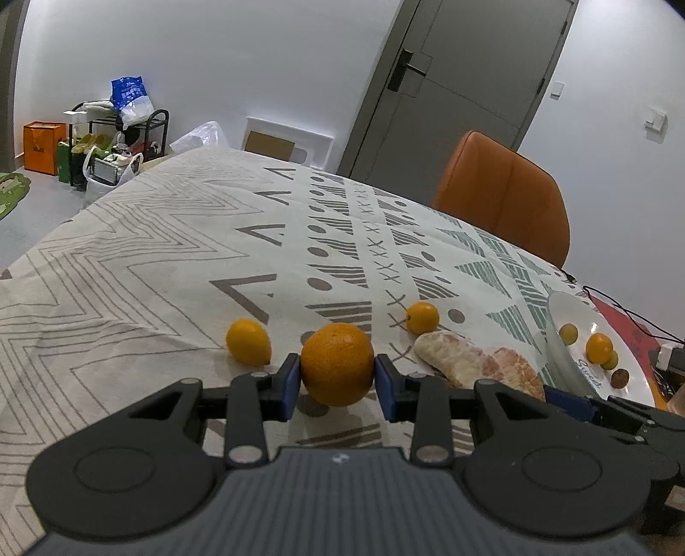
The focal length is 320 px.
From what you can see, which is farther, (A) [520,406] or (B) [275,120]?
(B) [275,120]

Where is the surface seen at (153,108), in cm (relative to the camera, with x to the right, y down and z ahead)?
(-100.3, -94.8, 129.4)

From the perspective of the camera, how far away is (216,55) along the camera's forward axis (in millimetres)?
1215

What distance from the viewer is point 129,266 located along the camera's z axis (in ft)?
0.609

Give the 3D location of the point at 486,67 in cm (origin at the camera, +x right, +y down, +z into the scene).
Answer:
(75.6, -112.7, 123.1)

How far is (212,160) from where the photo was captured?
0.375 metres

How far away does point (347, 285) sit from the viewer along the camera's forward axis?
24.4 centimetres

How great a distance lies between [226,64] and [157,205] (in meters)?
1.499

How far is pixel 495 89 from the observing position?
1298 millimetres

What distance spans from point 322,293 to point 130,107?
66.07 inches

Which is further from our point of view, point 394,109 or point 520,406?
point 394,109

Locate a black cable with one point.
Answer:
(621, 312)

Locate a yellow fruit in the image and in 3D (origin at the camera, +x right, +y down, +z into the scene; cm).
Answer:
(248, 347), at (-4.8, 3.3, 16.2)

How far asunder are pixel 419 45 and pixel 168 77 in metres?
1.313

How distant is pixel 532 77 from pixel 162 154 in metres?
2.091

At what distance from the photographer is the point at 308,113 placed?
143.4 centimetres

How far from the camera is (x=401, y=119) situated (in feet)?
4.733

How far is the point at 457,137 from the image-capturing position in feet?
4.845

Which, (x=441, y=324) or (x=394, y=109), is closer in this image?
(x=441, y=324)
